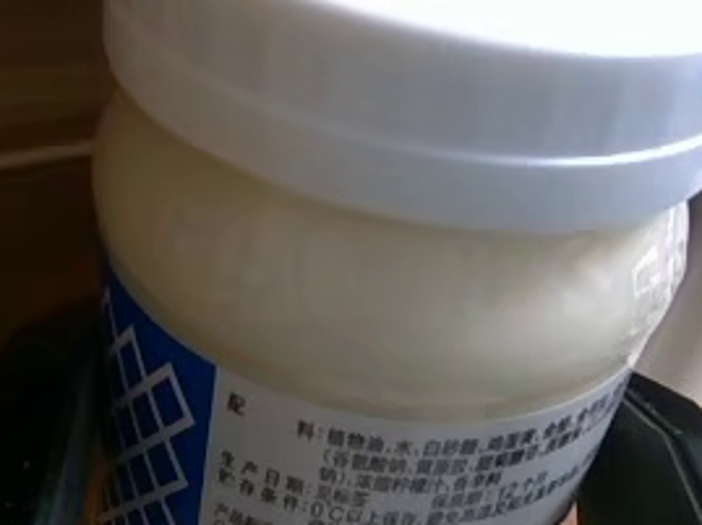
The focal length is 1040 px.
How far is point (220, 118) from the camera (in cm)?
6.6
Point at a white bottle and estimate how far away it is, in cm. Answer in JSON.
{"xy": [437, 63], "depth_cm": 5.9}
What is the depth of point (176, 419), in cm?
8.2
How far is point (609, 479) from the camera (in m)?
0.10
